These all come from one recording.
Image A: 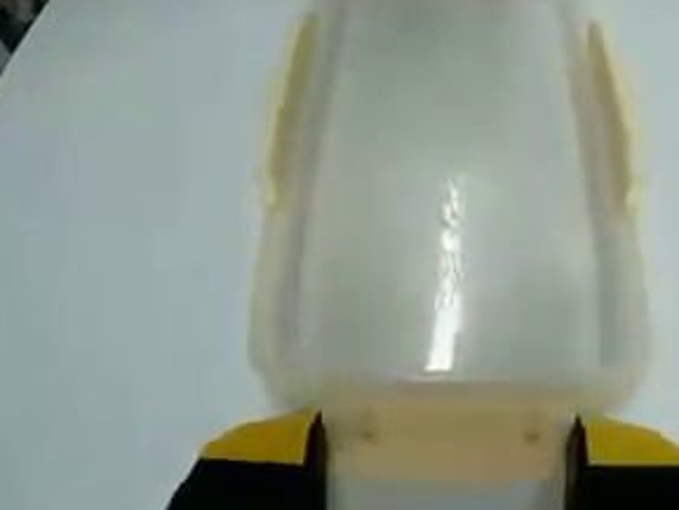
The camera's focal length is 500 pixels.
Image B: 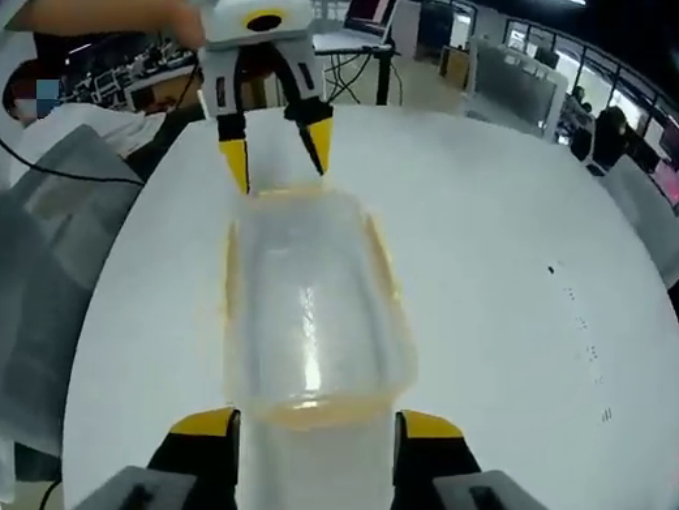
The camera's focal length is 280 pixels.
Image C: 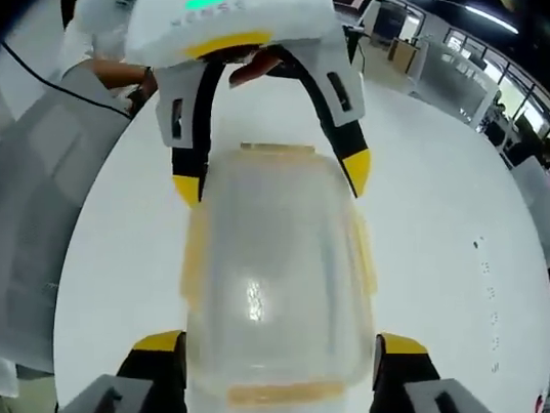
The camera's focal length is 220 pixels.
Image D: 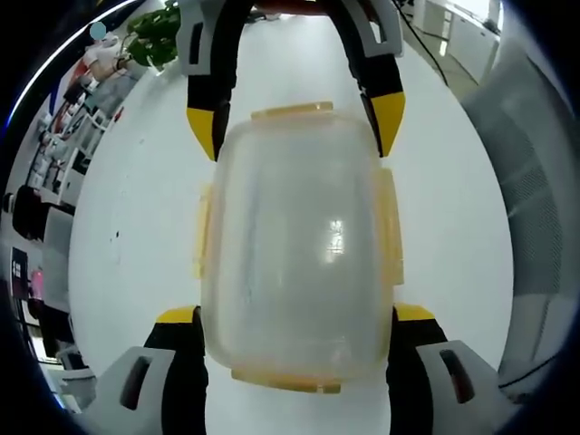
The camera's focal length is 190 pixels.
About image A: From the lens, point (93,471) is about 138 mm away.
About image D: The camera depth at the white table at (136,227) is 233 mm.
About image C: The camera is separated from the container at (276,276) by 157 mm.
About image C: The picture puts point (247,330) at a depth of 138 mm.
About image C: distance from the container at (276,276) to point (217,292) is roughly 48 mm
